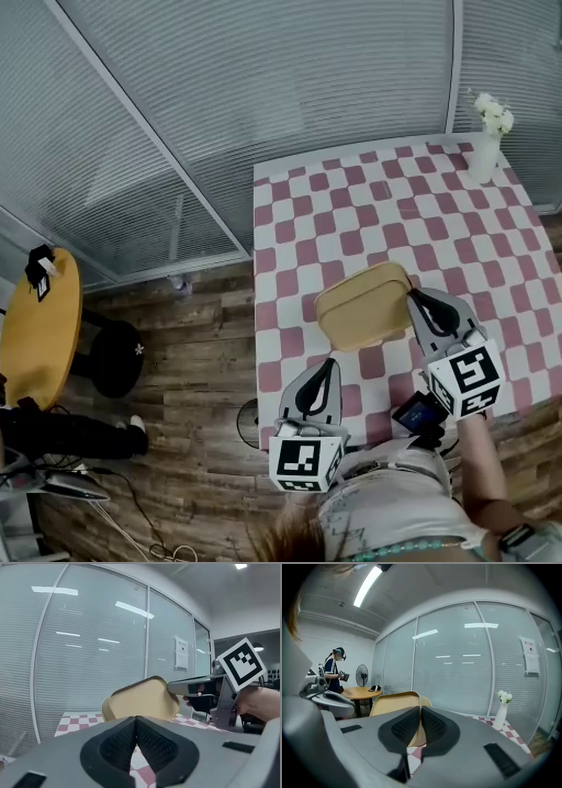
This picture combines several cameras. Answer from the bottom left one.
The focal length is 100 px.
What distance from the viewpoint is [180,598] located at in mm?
1451

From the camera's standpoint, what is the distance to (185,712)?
1581mm

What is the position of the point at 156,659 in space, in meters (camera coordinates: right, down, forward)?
(0.199, -0.200, 1.180)

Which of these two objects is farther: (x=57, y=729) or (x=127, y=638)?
(x=127, y=638)

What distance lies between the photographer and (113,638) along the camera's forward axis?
0.899 m

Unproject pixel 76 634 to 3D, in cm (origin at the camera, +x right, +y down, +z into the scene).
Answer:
(-56.6, -35.7, 71.7)

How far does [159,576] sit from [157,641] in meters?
1.285

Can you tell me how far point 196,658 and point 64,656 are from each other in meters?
1.966

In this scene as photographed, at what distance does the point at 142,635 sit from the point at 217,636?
7.482 feet

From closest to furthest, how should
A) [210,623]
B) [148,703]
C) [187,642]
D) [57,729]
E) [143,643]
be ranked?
[148,703]
[57,729]
[143,643]
[187,642]
[210,623]

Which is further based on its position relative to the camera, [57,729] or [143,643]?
[143,643]

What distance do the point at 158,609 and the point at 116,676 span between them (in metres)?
1.087

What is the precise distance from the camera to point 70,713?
687 millimetres

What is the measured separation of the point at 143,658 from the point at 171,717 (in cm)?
93.4

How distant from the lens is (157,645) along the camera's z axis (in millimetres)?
1184

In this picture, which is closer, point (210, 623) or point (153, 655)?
point (153, 655)

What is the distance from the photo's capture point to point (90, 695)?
82.4 cm

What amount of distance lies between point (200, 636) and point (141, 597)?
5.095 ft

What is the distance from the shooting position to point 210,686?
0.162 meters

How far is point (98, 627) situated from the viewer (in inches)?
31.97

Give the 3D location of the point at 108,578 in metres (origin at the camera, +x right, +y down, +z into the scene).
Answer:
(-0.354, -1.145, 0.799)

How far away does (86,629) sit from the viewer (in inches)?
29.99

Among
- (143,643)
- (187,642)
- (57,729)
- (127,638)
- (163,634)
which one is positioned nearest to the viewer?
(57,729)
